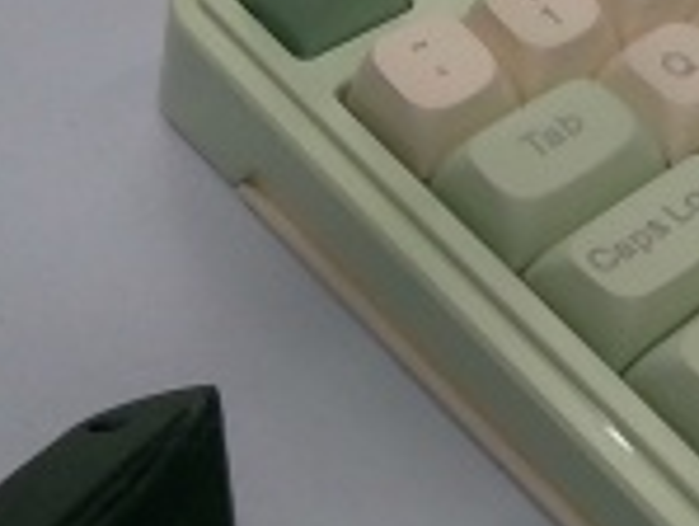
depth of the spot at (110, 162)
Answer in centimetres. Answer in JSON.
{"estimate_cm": 18.6}
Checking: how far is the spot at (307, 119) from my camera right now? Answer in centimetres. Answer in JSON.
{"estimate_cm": 14.7}
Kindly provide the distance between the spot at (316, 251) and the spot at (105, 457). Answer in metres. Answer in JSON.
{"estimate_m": 0.079}
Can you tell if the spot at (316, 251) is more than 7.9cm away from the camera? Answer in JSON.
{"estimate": true}
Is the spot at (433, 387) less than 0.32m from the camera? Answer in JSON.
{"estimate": true}
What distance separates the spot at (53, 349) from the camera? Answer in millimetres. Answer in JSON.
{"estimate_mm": 162}
